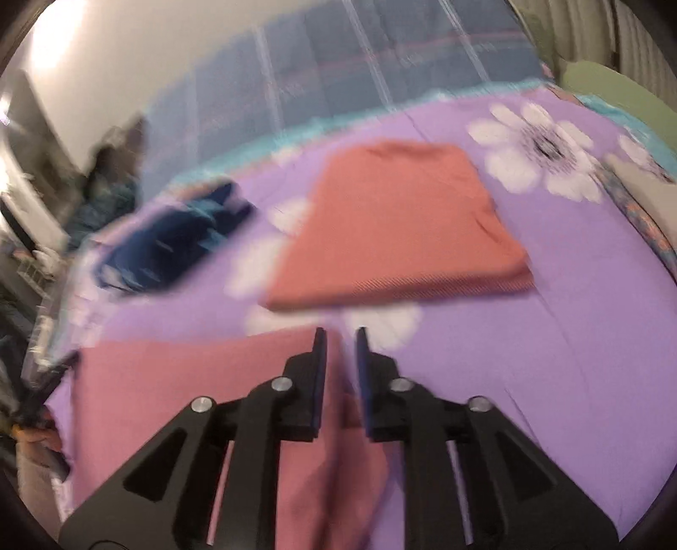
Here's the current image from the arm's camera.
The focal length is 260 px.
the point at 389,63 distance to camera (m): 0.56
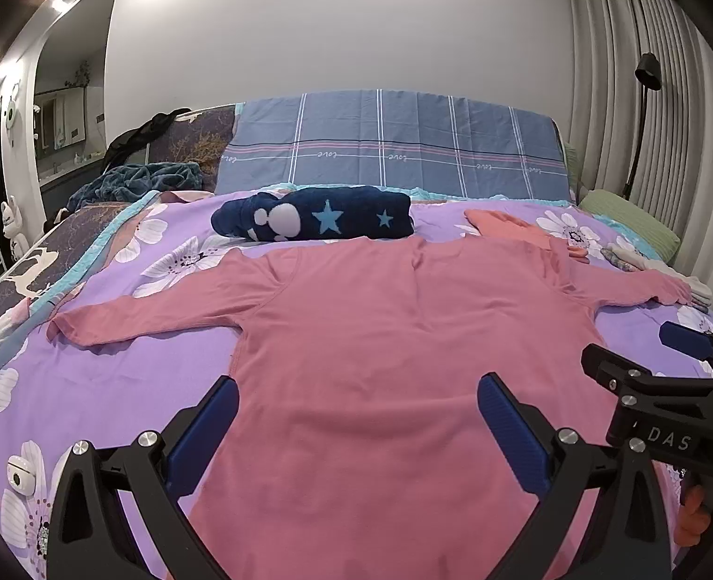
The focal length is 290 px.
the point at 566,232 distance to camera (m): 0.62
